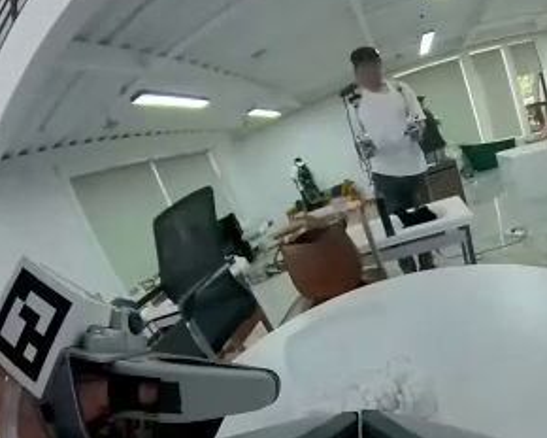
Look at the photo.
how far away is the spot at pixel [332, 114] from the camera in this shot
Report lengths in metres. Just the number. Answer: 5.358
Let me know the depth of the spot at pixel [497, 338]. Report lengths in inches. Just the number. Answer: 7.4
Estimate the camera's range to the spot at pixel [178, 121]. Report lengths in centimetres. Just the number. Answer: 491.9
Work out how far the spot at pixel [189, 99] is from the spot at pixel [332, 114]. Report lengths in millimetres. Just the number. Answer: 2885
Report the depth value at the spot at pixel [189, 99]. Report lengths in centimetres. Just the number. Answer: 345.1
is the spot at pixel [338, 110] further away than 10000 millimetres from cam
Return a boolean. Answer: False
